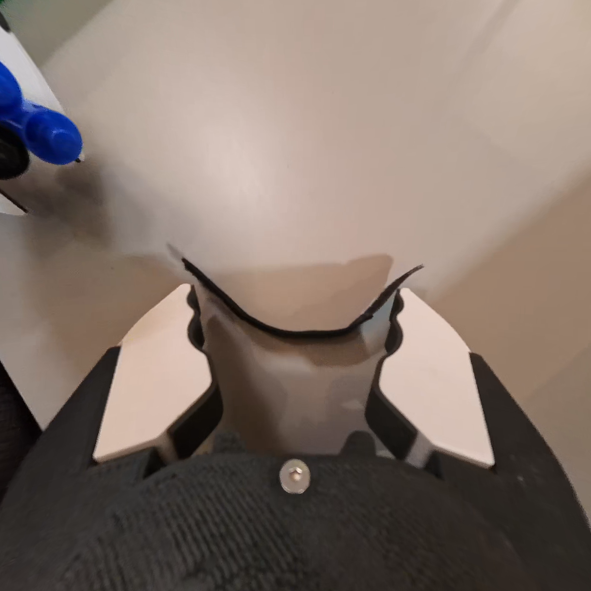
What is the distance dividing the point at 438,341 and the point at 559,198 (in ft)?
0.459

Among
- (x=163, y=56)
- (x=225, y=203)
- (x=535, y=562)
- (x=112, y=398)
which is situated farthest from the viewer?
(x=163, y=56)

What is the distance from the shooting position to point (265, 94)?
182 mm

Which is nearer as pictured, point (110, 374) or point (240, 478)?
point (240, 478)

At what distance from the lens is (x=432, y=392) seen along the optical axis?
72 mm

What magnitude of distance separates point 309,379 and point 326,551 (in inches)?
4.03

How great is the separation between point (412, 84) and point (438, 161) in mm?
60

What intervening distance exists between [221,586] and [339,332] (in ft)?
0.373

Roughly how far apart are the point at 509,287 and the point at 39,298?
283mm

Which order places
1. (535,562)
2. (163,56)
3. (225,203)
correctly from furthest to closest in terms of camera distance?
1. (163,56)
2. (225,203)
3. (535,562)

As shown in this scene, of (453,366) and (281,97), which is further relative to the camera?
(281,97)

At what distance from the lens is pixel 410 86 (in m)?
0.173

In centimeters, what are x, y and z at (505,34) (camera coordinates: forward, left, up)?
(17.4, -14.1, 17.4)

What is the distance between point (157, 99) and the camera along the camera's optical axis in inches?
7.41

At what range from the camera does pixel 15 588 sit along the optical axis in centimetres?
4.0

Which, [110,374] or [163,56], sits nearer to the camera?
[110,374]

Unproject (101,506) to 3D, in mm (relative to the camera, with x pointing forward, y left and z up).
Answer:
(49, 37, -40)

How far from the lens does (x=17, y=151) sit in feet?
0.294

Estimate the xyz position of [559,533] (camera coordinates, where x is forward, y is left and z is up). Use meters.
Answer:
(0.046, -0.048, -0.043)

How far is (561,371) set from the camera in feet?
0.436

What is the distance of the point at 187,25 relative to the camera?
19.9 centimetres

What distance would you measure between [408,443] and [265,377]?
9.3 centimetres

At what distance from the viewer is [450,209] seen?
0.155 metres
